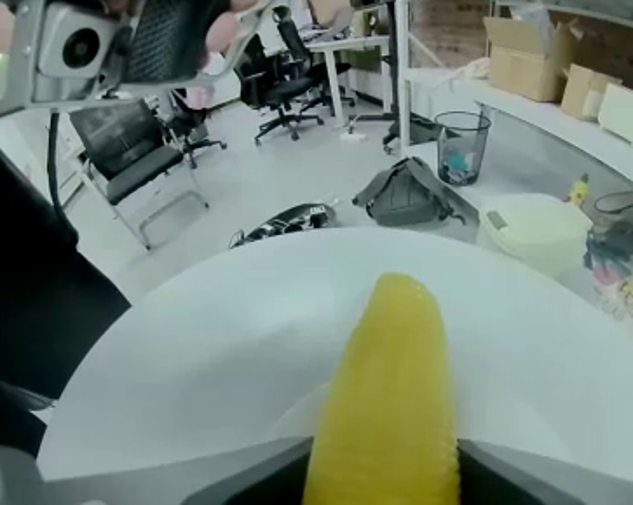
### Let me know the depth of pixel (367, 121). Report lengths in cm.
221.5 centimeters.

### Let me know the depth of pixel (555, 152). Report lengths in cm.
98.8 centimeters.

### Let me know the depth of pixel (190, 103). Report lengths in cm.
224.1 centimeters.

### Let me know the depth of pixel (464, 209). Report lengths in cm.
113.2 centimeters.

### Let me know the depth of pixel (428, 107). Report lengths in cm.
195.1 centimeters.

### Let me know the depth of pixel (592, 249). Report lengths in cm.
59.4 centimeters.

